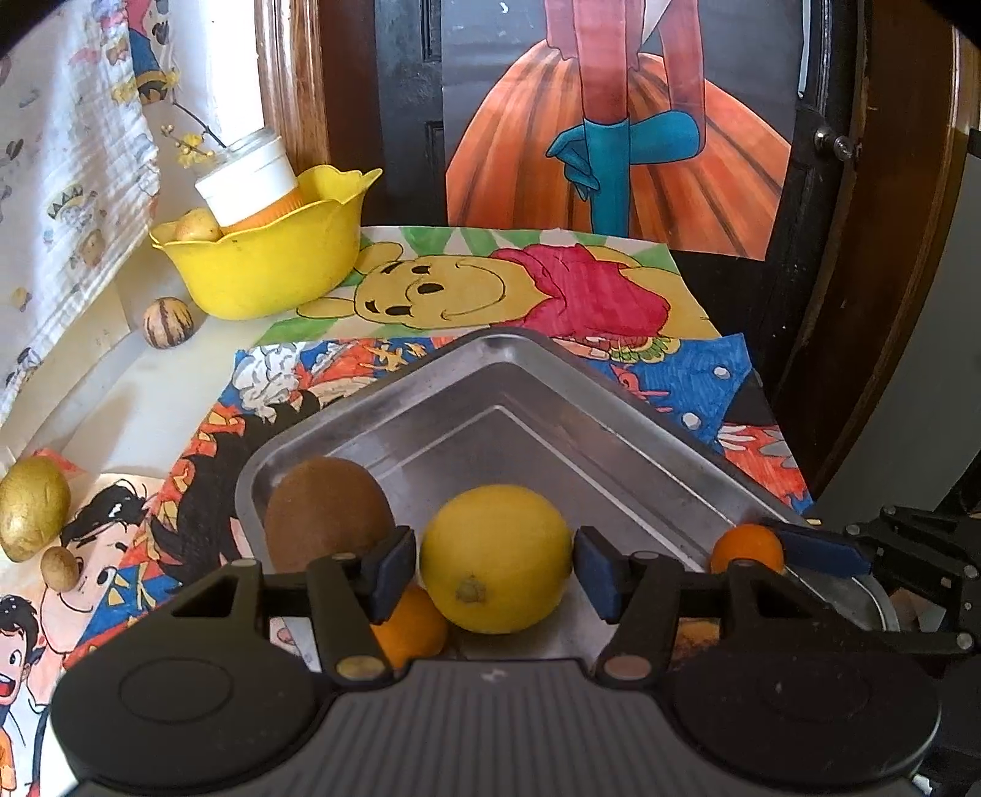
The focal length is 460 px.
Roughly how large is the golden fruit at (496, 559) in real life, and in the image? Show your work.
Real span ~ 4.5 cm
Edges: (420, 559), (571, 559)
Apparent span = 571 - 420 = 151 px
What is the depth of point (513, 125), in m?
0.581
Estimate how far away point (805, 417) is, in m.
0.797
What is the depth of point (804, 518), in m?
0.177
